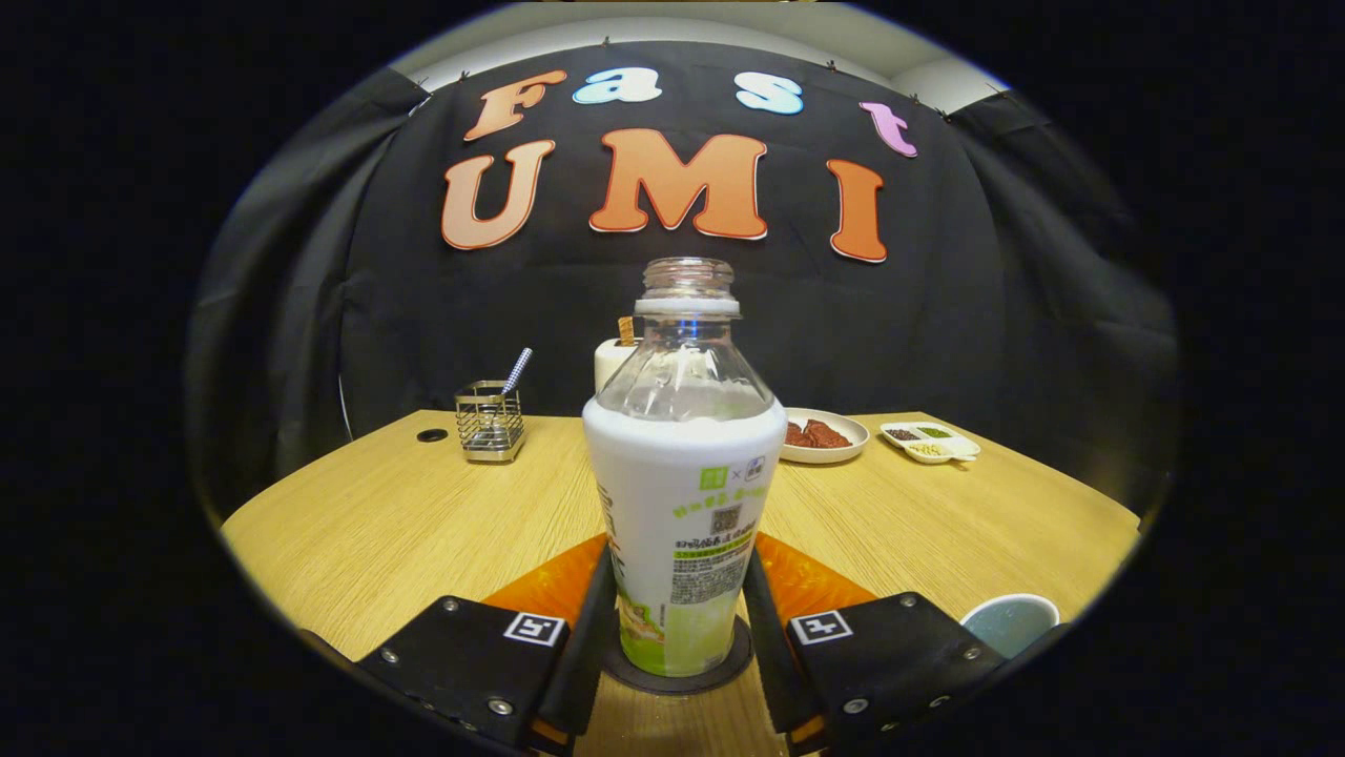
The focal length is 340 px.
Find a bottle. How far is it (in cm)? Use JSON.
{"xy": [684, 416], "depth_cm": 8.1}
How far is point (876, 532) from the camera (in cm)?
24.5
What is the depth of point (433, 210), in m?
0.525
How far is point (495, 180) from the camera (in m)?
0.520
